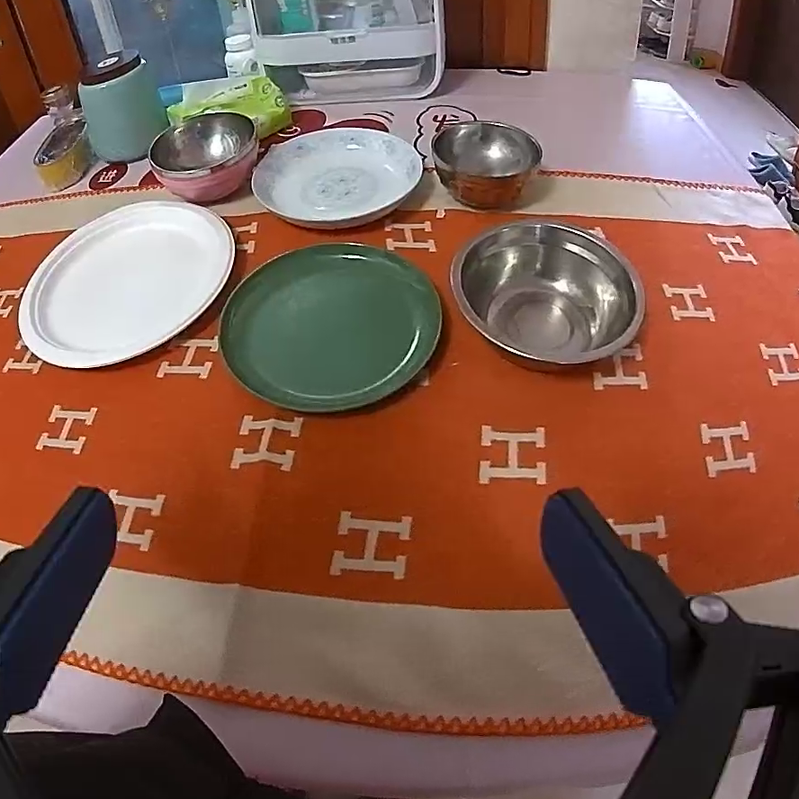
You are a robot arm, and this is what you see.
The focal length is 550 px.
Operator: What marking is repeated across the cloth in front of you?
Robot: The cloth has a repeated cream letter H on it.
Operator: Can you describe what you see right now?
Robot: I see several plates and bowls set out on a table with an orange and cream cloth, with a jar, a green packet and a white storage container behind them, and my two gripper fingers at the front.
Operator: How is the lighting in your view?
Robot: Fairly bright, with some glare at the back.
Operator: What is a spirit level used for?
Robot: A spirit level is used to check whether a surface is perfectly horizontal or vertical.
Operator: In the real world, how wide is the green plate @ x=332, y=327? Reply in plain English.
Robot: The estimated width of the green plate @ x=332, y=327 is 177mm.
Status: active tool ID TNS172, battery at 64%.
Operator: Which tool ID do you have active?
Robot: My active tool ID is TNS172.
